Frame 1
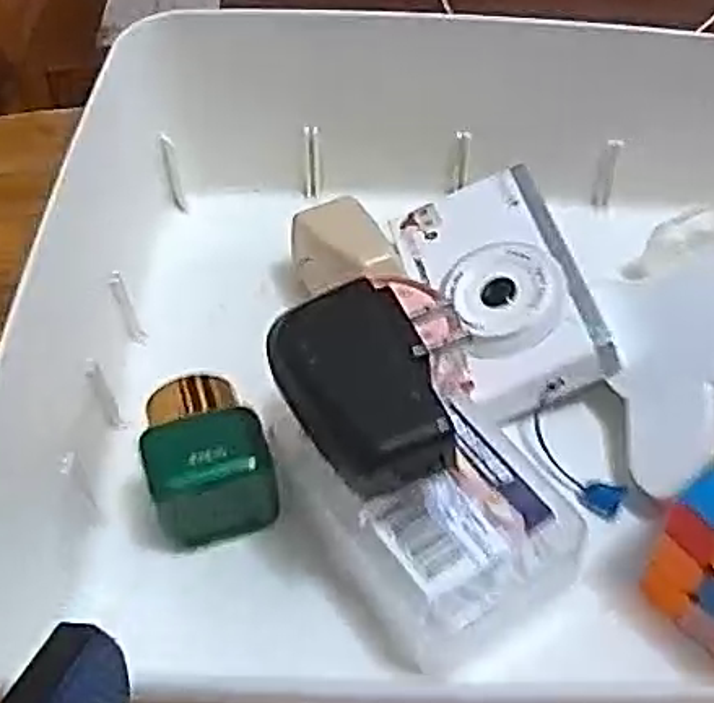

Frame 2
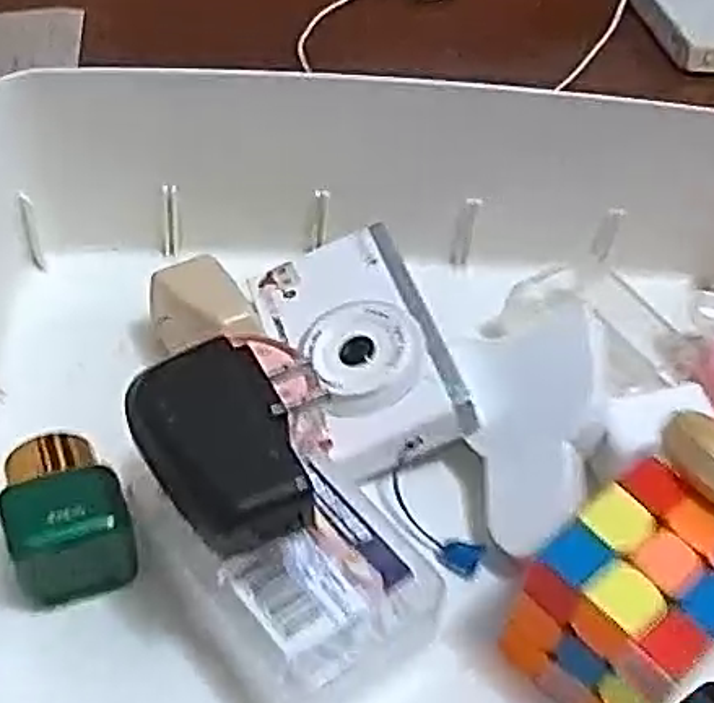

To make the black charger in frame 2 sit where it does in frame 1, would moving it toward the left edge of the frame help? no
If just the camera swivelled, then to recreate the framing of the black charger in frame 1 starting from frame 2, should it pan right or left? left
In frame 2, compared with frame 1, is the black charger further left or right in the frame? left
